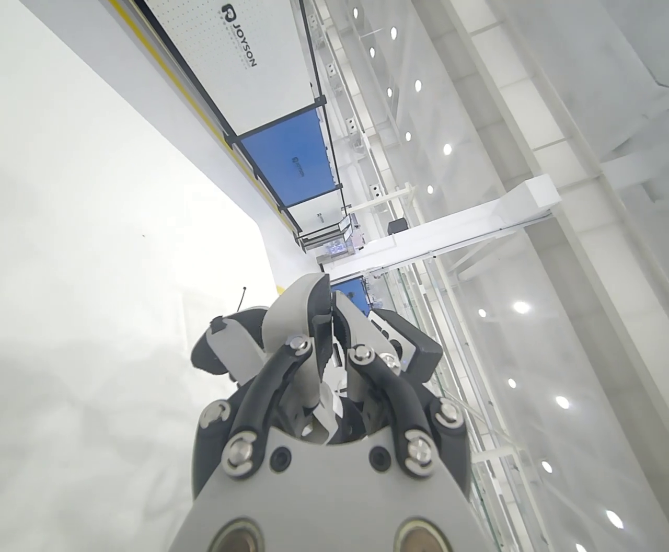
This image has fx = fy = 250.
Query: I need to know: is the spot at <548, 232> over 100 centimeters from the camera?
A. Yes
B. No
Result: A
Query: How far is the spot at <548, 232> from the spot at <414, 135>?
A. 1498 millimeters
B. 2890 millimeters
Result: B
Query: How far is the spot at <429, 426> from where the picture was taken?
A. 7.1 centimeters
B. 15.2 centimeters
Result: A
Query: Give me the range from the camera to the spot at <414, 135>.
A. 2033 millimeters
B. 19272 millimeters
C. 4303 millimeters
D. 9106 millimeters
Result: C
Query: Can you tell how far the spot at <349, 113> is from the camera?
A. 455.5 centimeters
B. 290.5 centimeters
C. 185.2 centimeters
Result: A
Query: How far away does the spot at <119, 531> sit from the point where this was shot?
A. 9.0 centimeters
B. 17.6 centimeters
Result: B
